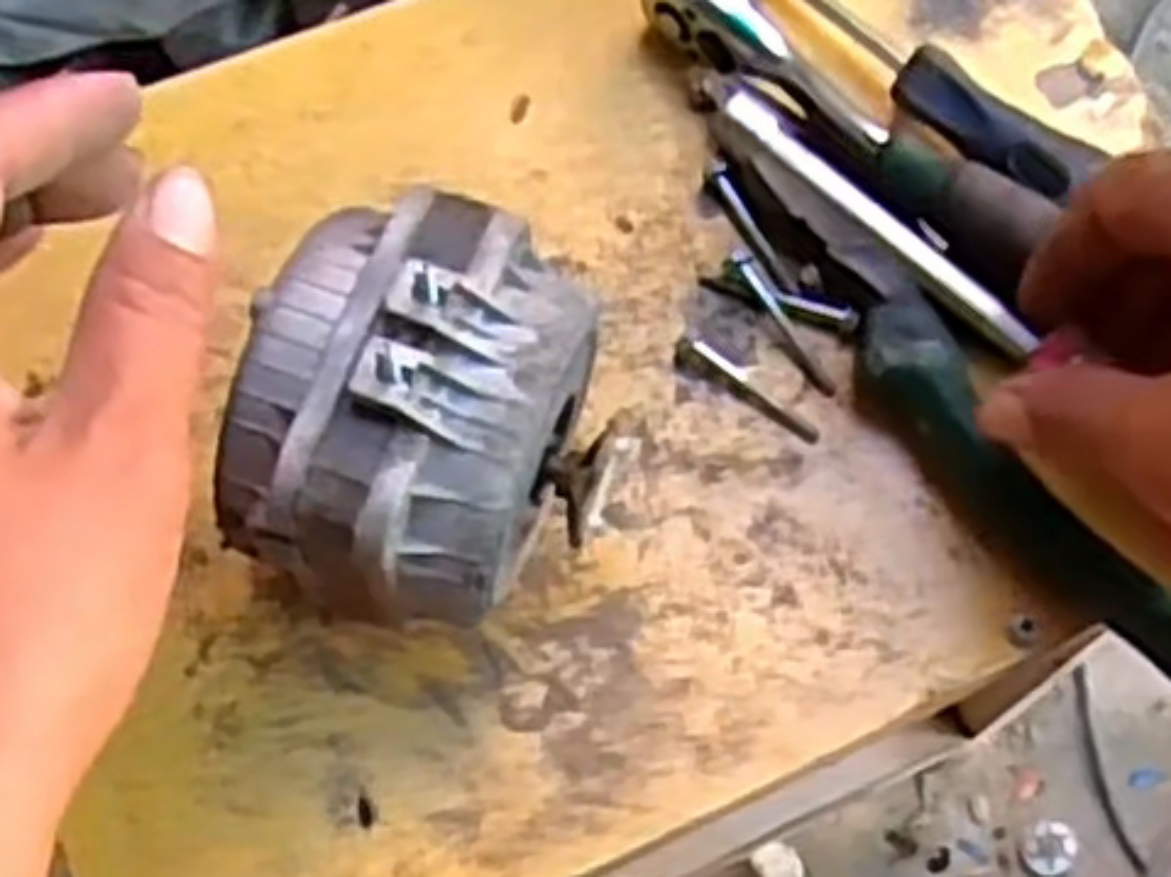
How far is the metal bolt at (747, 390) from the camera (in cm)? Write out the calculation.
Edge pixels: (676, 346), (819, 434)
True size ≈ 4.3 cm
Size in the image = √((819 - 676)² + (434 - 346)²) = 168 px
Focal length ≈ 1580 px
Distance = focal length · true size / size in the image = 1580 · 4.3 / 168 = 40.4 cm
